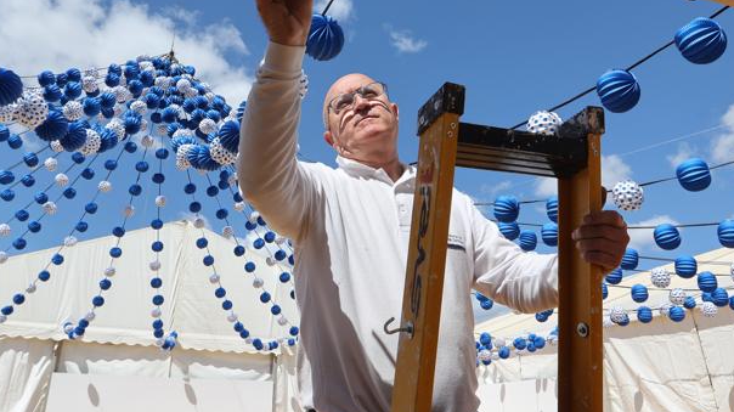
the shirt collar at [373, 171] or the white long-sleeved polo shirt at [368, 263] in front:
the white long-sleeved polo shirt
